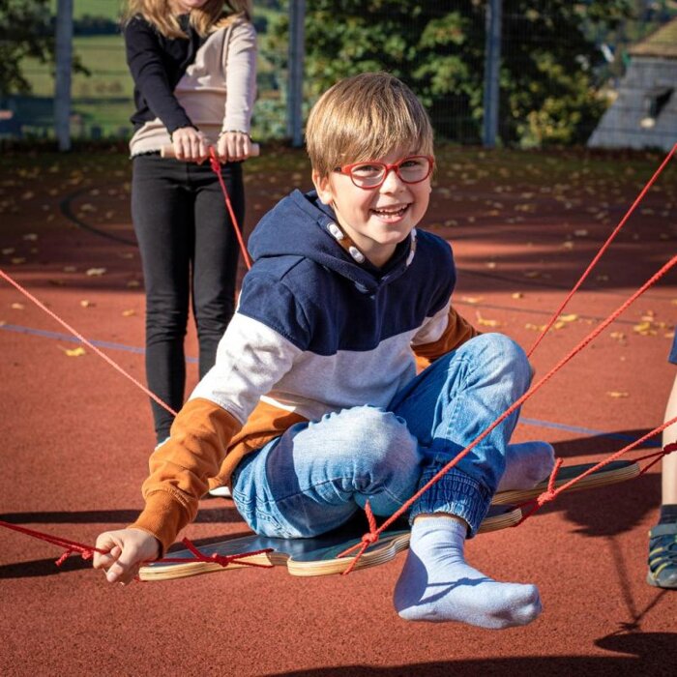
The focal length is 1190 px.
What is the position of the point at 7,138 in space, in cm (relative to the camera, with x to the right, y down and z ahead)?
(-505, -304, 1806)

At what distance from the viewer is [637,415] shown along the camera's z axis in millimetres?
5465

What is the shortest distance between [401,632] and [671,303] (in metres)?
5.72

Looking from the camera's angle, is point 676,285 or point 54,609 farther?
point 676,285

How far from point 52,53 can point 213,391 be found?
17.2 metres

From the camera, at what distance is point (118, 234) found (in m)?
11.2

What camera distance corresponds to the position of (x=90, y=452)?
4762mm

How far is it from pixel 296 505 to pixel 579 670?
90cm

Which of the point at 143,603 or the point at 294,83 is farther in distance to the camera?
the point at 294,83

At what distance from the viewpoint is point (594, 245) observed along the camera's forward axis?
1123 cm

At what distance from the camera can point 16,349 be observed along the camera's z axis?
6484 millimetres

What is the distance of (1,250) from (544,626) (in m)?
7.68

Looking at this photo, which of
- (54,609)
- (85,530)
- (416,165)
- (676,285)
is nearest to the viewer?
(416,165)

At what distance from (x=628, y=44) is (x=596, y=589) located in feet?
105

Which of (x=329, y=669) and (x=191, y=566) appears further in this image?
(x=329, y=669)

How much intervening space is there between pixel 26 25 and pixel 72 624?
1711cm

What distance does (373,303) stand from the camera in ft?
9.50

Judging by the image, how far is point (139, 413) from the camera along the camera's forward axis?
5.31 meters

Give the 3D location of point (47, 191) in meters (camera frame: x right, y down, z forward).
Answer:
(-3.45, -1.75, 14.07)

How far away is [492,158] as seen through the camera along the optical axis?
20.5m

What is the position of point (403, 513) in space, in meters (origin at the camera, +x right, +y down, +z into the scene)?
(0.15, 0.40, 2.74)

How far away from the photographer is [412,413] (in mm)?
2963

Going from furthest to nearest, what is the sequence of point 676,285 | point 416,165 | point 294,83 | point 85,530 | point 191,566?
point 294,83 > point 676,285 > point 85,530 > point 416,165 > point 191,566
